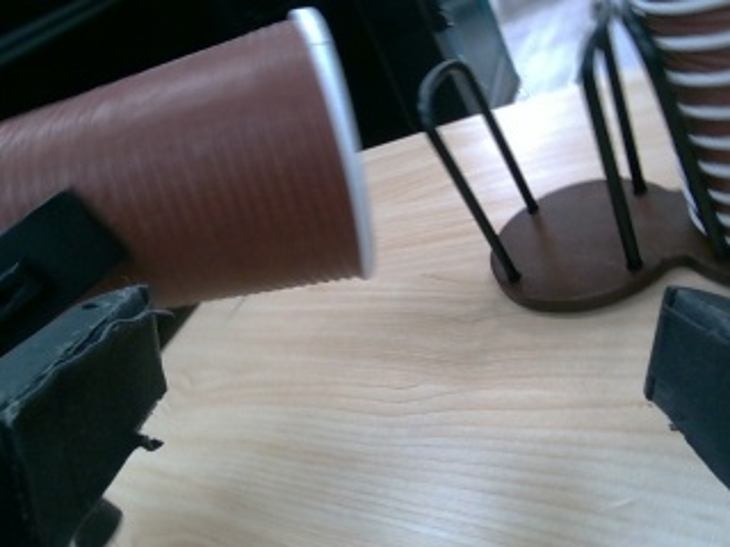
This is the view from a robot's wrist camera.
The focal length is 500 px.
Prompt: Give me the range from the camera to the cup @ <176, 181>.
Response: approximately 12.7 centimeters

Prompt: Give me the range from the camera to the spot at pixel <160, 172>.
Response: approximately 12.6 centimeters

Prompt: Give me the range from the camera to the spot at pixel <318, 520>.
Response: approximately 25.3 centimeters

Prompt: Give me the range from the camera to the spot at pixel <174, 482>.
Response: approximately 33.6 centimeters

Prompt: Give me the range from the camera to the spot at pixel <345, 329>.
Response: approximately 36.5 centimeters

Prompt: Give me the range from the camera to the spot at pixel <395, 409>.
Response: approximately 28.3 centimeters

